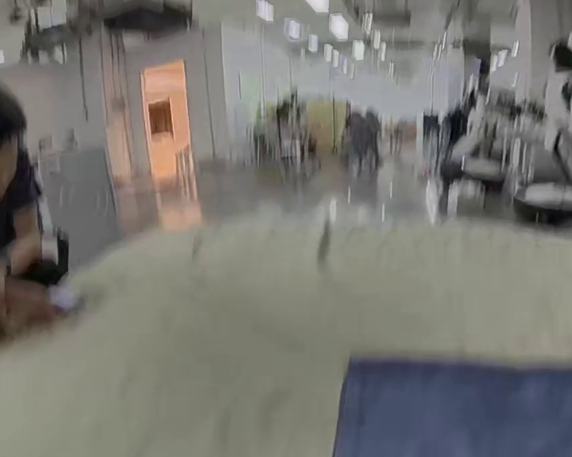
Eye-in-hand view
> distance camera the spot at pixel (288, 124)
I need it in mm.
6333 millimeters.
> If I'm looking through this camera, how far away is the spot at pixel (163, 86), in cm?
712.9 centimeters.
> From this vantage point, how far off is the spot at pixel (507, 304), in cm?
55.4 centimeters.
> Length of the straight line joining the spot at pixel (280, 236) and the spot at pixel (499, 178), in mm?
3512 millimeters.
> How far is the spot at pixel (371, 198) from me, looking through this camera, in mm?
3912 millimeters.
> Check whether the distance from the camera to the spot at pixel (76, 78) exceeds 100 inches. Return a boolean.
True
